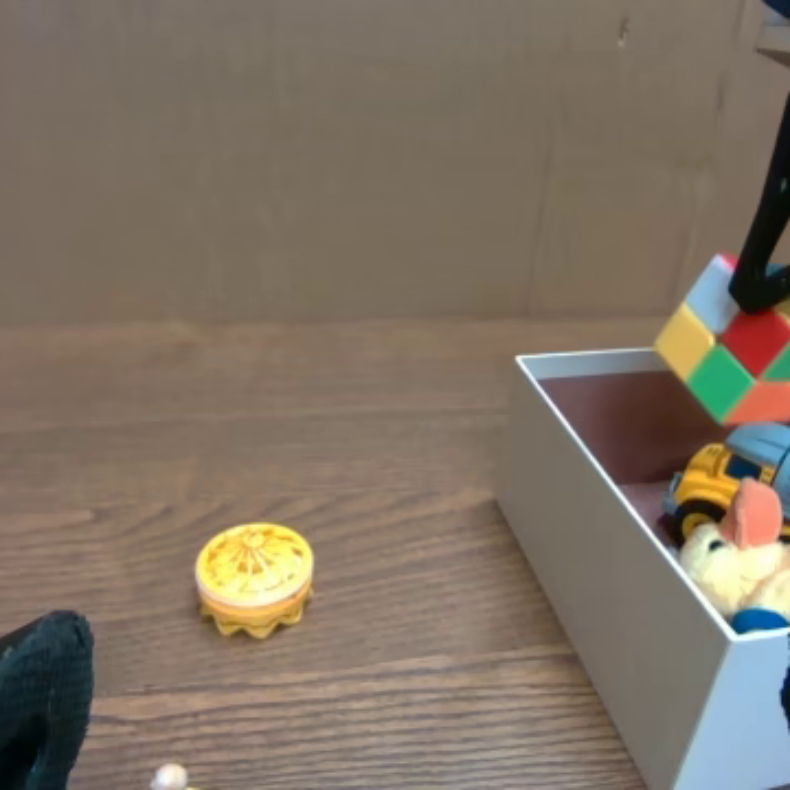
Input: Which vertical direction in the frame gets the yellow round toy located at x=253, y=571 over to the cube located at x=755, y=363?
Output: up
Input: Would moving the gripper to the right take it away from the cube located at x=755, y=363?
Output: No
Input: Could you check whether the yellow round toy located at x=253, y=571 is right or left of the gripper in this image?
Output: left
